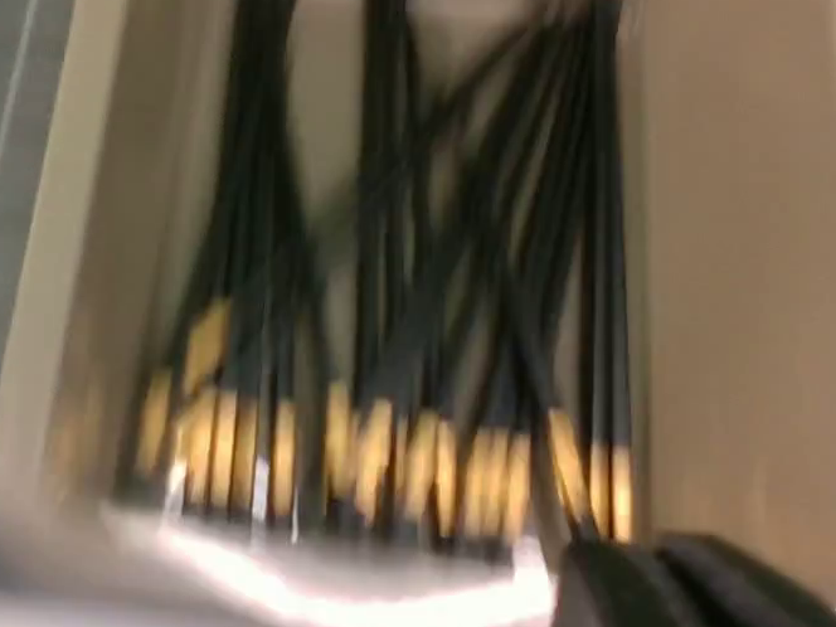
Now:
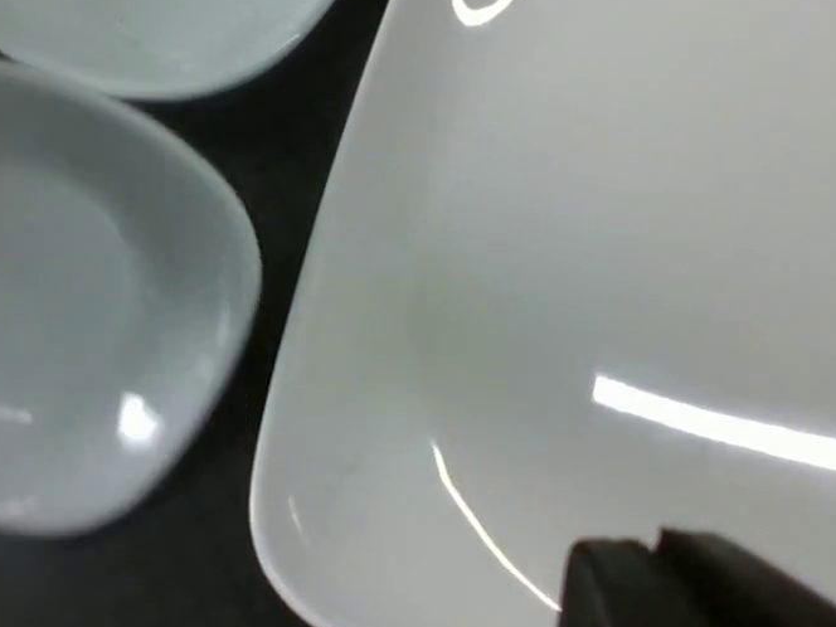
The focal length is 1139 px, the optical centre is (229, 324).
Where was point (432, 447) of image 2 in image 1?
out of view
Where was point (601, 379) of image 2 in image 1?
out of view
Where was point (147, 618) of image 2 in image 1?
out of view
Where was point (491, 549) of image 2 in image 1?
out of view
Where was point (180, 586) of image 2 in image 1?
out of view
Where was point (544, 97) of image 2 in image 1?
out of view
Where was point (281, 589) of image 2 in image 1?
out of view
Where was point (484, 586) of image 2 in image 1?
out of view
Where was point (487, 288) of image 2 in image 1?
out of view
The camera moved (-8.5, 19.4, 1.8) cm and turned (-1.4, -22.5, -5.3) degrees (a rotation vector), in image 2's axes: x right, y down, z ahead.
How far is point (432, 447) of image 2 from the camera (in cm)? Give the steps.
Match in image 1: out of view, so can't triangulate
Depth by eye ≈ 30.6 cm
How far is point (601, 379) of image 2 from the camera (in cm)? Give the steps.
Match in image 1: out of view, so can't triangulate
Depth by eye ≈ 29.9 cm
